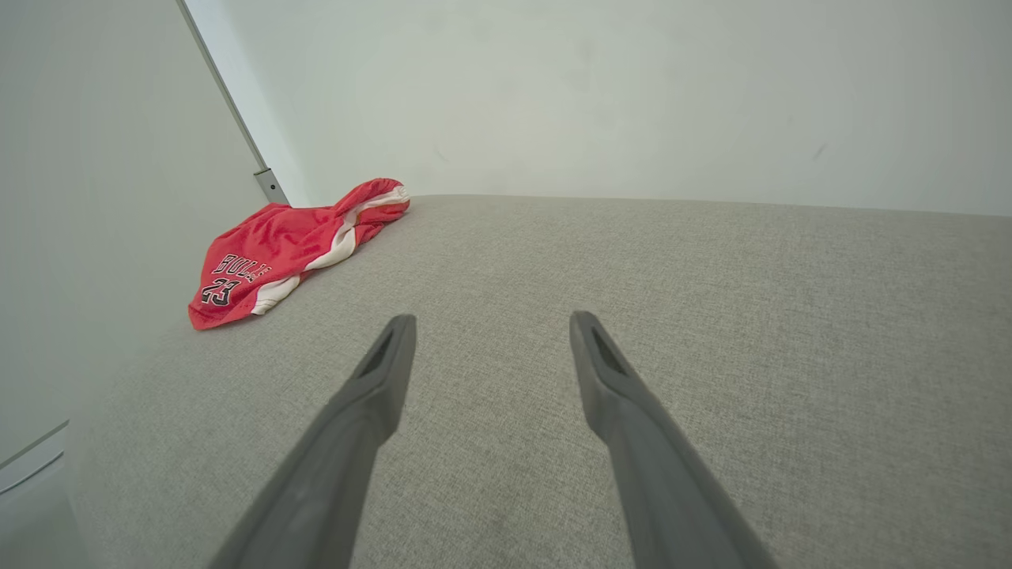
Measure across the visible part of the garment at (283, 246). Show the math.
True size ~ 25.3 cm
Edges: (188, 310), (386, 178)
Apparent size = sqrt((386 - 188)**2 + (310 - 178)**2) = 238 px
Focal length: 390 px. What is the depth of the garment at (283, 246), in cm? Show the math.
Distance from the camera = focal length * true size / apparent size = 390 * 25.3 / 238 = 41.5 cm
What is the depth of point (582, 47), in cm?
49.4
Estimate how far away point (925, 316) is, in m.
0.179
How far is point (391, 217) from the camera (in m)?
0.471
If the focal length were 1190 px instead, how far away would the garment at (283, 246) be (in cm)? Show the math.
Distance from the camera = focal length * true size / apparent size = 1190 * 25.3 / 238 = 126.5 cm
